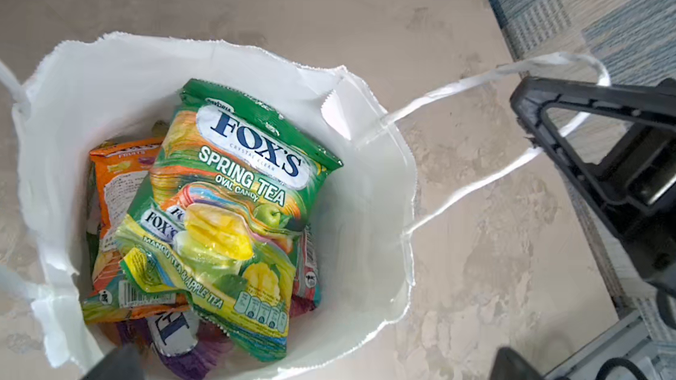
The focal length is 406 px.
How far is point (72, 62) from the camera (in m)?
0.209
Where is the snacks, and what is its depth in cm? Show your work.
Pixel: (233, 197)
Edges: (193, 308), (282, 115)
Span in pixels = √((282 − 193)² + (308 − 115)²) = 213 px
Actual span ≈ 14.9 cm
Distance from the camera = focal length × actual span / span in pixels = 406 × 14.9 / 213 = 28.4 cm
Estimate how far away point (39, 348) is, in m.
0.364
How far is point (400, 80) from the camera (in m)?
0.626
